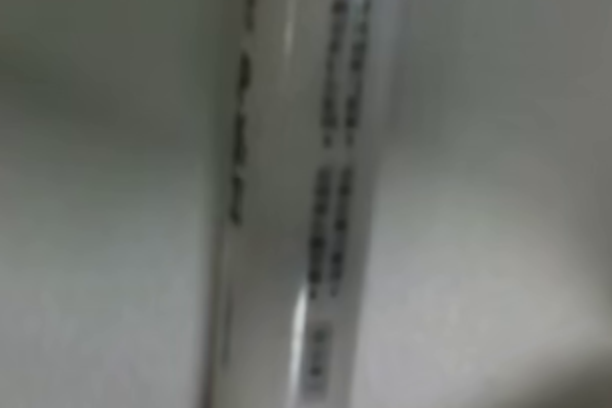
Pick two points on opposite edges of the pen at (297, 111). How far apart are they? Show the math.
Actual span ≈ 1.6 cm
Endpoints: (233, 105), (382, 120)
Apparent span = √((382 - 233)² + (120 - 105)²) = 150 px
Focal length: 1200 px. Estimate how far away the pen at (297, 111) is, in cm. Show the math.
Distance from the camera = focal length × actual span / apparent span = 1200 × 1.6 / 150 = 12.8 cm
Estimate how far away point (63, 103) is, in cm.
13.3
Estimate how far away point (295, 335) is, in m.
0.13
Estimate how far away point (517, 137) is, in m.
0.13
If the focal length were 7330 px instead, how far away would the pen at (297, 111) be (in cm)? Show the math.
Distance from the camera = focal length × actual span / apparent span = 7330 × 1.6 / 150 = 78.2 cm
